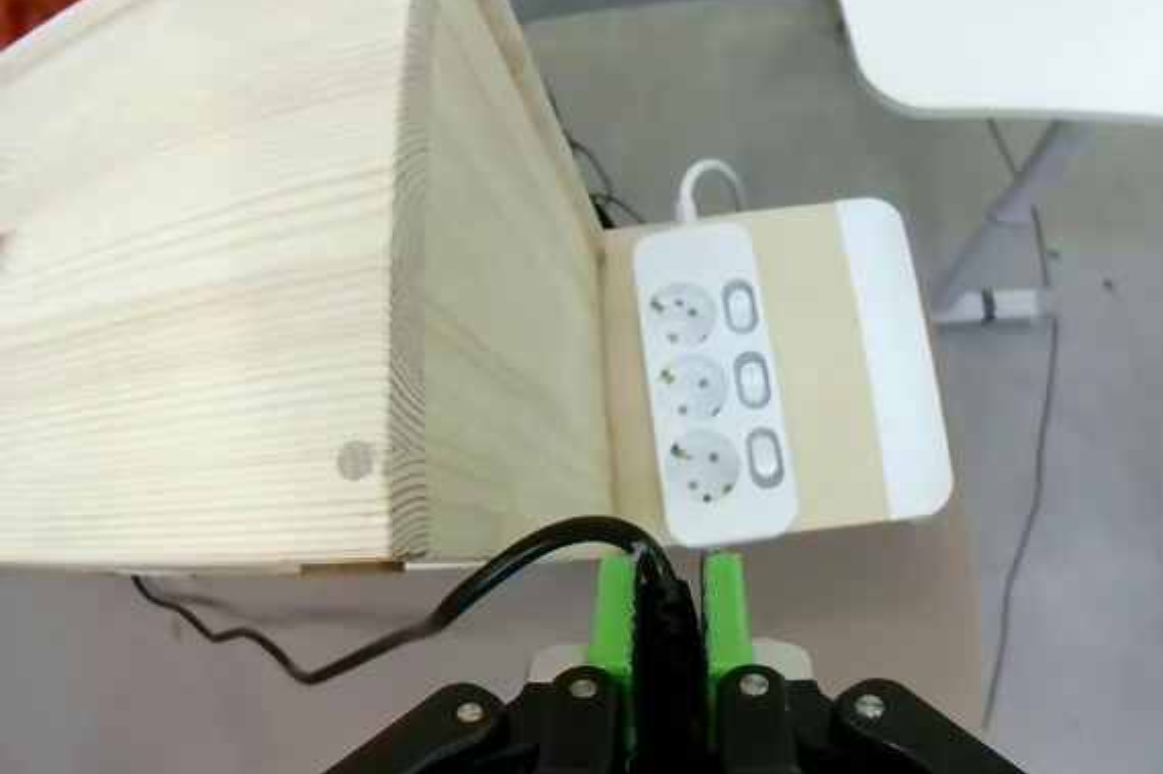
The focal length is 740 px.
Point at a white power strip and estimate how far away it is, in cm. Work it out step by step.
Pixel: (710, 368)
Endpoints: (691, 228), (736, 541)
Size in the image = √((736 − 691)² + (541 − 228)²) = 316 px
True size ≈ 17.6 cm
Distance = focal length × true size / size in the image = 740 × 17.6 / 316 = 41.2 cm
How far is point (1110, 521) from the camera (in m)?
1.262
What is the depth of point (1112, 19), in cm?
53.4
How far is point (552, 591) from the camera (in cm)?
46.7
